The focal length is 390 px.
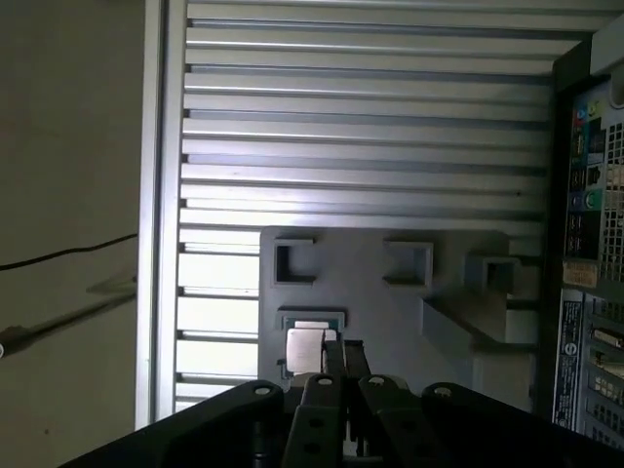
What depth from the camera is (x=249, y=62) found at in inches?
13.32

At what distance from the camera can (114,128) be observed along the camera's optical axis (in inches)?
45.55

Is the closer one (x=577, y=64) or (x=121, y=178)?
(x=577, y=64)

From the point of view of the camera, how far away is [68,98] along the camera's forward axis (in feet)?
3.791

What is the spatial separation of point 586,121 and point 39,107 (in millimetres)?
1386

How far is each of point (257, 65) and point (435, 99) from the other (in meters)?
0.159

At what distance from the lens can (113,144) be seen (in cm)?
115.9

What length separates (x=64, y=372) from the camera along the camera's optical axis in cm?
120.2

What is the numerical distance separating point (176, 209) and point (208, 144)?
0.209 feet

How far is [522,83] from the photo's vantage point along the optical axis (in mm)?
334

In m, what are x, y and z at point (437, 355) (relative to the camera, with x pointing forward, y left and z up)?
(0.339, -0.110, -0.103)

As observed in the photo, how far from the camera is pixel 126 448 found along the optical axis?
82 mm

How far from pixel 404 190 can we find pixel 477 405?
0.255 metres

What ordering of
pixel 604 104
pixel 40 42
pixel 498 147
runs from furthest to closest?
pixel 40 42 → pixel 498 147 → pixel 604 104

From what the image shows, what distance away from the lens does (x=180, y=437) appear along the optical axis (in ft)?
0.285

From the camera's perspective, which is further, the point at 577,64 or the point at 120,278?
the point at 120,278

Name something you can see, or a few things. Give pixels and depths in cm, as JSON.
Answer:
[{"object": "ribbed aluminium table", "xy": [371, 146], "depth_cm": 34.0}, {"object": "grey plastic fixture plate", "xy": [389, 306], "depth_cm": 33.8}]

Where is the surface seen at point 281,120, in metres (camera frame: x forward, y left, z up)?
(0.340, 0.028, 0.104)
